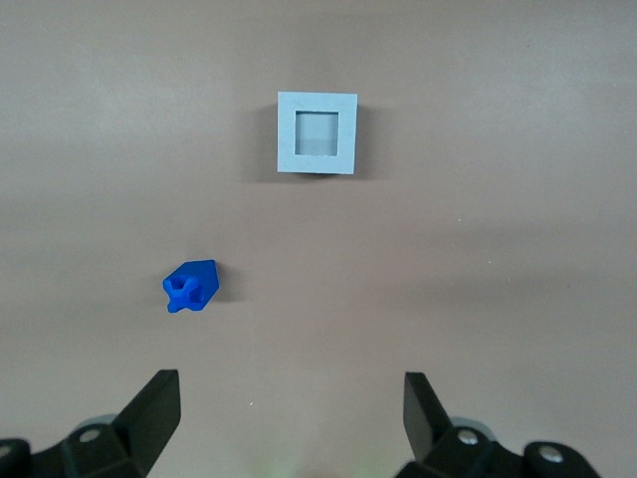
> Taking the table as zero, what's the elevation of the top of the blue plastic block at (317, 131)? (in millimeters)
80 millimetres.
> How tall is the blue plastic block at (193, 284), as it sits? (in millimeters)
90 millimetres.
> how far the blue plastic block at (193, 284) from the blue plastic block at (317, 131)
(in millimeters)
243 millimetres.
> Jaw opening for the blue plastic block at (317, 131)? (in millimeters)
89 millimetres.
